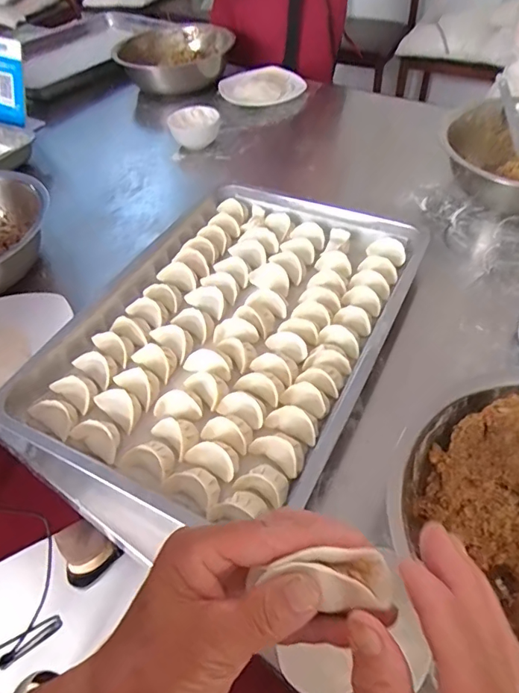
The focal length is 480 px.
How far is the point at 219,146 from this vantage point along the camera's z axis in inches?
37.33

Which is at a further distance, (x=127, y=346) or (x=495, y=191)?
(x=495, y=191)

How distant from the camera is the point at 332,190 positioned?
61.49 inches

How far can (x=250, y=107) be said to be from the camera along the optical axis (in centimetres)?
104.6

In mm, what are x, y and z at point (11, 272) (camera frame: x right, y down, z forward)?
(-338, -101, 650)

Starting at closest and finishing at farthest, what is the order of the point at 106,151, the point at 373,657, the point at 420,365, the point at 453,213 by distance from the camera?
the point at 373,657
the point at 420,365
the point at 453,213
the point at 106,151

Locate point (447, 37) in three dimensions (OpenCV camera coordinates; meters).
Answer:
(0.657, -1.075, 1.660)

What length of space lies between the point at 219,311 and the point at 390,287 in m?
0.224

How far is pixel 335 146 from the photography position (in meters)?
1.504

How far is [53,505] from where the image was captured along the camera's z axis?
728mm

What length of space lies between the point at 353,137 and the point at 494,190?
2.776 feet

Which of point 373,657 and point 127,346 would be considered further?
point 127,346

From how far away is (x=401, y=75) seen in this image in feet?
5.987

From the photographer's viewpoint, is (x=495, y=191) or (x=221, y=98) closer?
(x=495, y=191)

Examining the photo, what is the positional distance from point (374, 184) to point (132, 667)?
151.2 centimetres

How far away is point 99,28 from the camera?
146.1 cm

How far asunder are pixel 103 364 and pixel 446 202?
1.930 feet

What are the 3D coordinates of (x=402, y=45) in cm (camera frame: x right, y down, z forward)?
(52.1, -109.6, 173.7)

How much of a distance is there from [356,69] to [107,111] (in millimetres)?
1077

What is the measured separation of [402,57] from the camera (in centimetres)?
177.9

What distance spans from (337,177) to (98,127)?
768mm

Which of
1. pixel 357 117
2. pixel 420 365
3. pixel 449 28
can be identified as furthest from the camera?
pixel 449 28

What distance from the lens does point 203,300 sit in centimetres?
63.4
